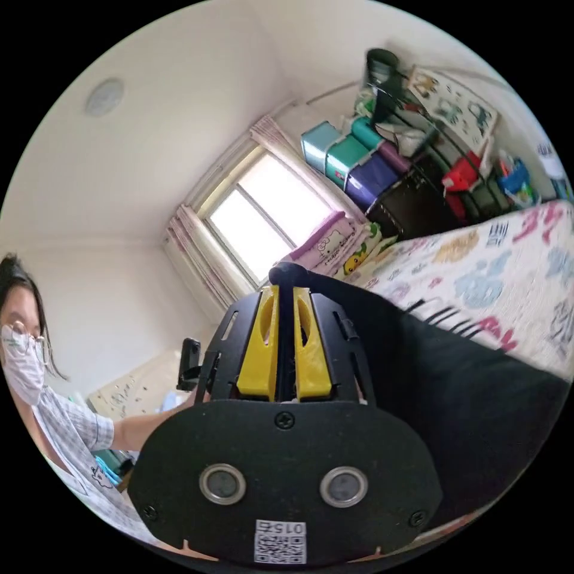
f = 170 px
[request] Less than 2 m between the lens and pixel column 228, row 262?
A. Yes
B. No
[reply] B
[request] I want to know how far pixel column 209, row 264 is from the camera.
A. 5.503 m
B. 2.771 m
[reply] B
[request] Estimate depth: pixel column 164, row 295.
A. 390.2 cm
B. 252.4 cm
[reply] B
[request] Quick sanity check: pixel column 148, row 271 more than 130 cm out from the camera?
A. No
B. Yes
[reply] B
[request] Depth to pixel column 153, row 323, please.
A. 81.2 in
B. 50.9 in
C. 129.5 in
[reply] A
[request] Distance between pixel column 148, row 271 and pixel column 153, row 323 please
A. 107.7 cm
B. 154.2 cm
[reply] A
